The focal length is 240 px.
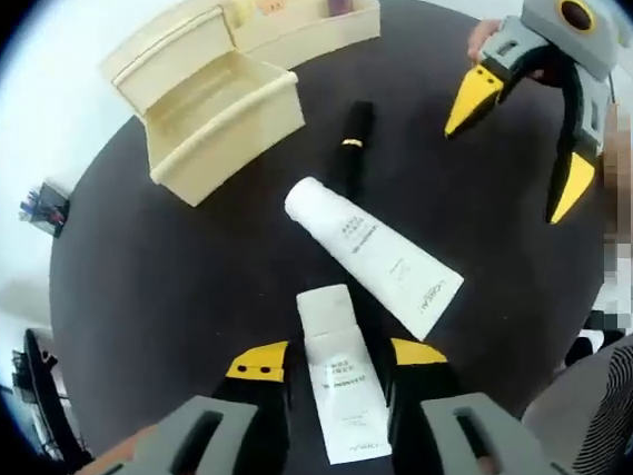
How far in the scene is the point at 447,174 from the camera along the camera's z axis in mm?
150

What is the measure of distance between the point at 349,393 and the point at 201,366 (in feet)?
0.35

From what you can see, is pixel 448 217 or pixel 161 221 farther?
pixel 161 221

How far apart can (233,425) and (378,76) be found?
29.5cm

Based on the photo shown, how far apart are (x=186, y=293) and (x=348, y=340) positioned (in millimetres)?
128

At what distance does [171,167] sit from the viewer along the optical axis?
13.6 cm

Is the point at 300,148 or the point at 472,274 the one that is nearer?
the point at 472,274

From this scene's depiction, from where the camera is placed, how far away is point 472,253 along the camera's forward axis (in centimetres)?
12.7

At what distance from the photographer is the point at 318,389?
9.8cm

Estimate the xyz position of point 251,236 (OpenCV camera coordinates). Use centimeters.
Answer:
(-4.6, -0.1, 16.2)

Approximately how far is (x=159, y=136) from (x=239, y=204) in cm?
13.4

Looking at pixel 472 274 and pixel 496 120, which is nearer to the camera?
pixel 472 274

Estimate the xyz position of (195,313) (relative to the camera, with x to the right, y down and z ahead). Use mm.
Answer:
(-90, 55, 150)

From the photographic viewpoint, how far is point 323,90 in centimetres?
21.1

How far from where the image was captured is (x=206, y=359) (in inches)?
5.36

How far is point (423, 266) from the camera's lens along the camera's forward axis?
12.2 cm

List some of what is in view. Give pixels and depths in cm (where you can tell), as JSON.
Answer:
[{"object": "round black table", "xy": [175, 284], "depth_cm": 16.2}, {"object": "slim black bottle", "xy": [354, 145], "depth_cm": 15.9}, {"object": "cream drawer", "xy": [215, 111]}, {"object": "larger white tube", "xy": [369, 250], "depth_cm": 12.2}, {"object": "small white tube", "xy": [336, 389], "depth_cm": 9.5}, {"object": "cream organiser", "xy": [308, 21]}]

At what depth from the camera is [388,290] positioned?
11.8 cm
